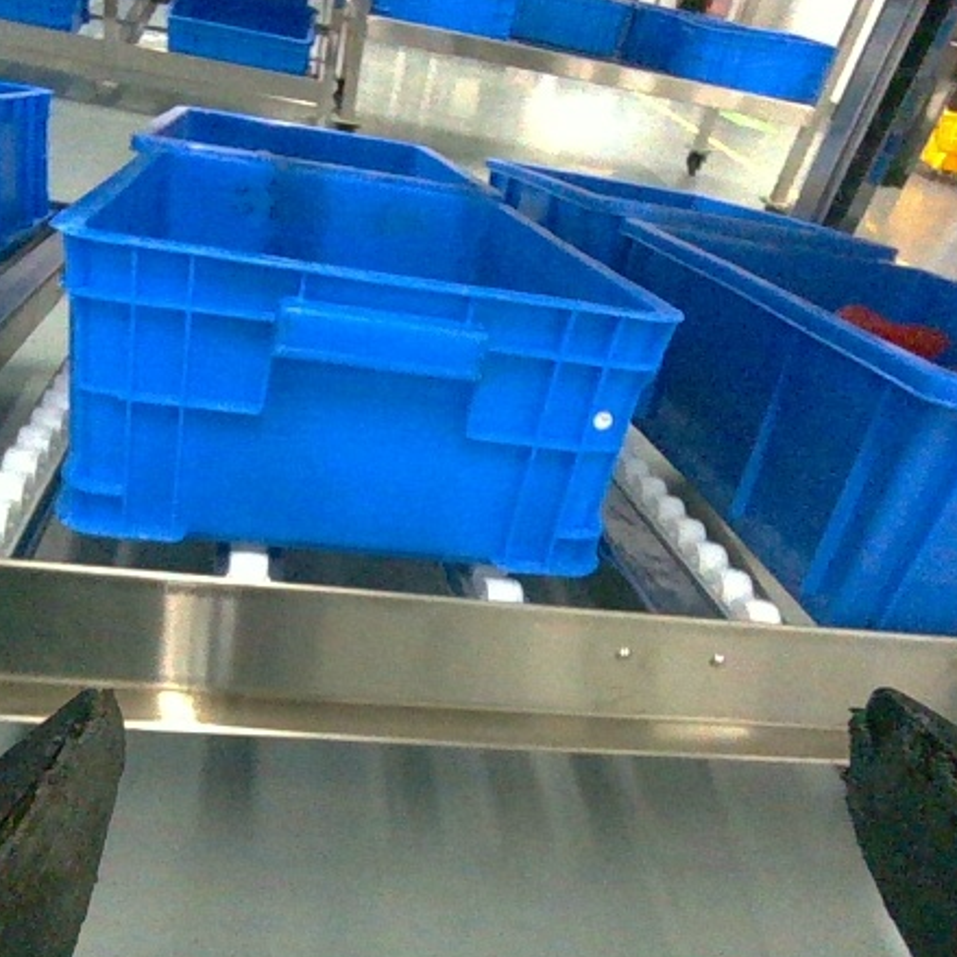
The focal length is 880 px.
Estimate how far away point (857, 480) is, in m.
0.528
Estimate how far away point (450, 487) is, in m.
0.491
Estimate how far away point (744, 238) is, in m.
0.928
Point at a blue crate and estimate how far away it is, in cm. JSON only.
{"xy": [325, 356], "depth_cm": 42.4}
